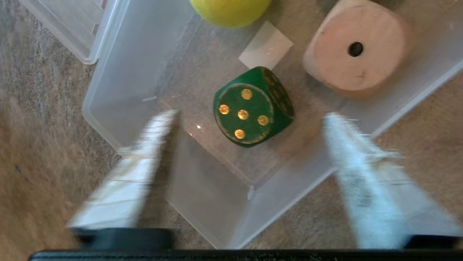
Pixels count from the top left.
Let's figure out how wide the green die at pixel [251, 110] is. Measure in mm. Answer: Around 66 mm, I'd say.
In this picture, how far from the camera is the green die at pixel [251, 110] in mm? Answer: It's 179 mm away.
